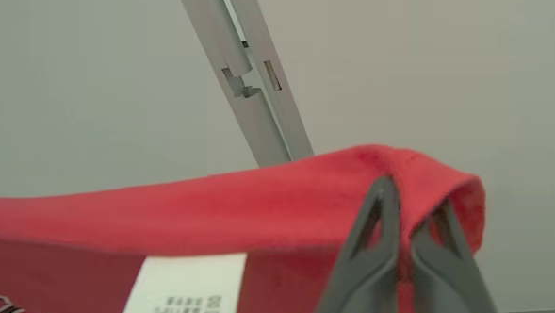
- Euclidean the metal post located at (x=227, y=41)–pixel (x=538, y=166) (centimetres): 36.4
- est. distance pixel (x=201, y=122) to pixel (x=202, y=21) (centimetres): 12.0
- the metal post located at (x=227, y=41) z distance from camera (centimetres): 51.4
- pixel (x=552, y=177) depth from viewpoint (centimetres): 46.9
